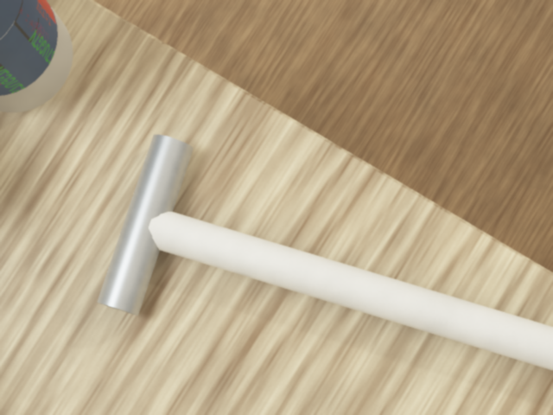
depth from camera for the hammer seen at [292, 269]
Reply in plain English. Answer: The depth is 0.728 m.
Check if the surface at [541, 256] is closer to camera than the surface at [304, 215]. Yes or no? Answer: No.
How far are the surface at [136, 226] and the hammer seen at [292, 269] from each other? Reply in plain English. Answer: About 0.099 m.
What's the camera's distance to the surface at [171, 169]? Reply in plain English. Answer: I'd estimate 0.745 m.
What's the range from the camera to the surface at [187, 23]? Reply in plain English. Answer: 1.589 m, roughly.
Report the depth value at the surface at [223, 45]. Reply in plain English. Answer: Approximately 1.580 m.
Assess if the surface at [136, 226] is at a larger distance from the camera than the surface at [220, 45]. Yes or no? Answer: No.
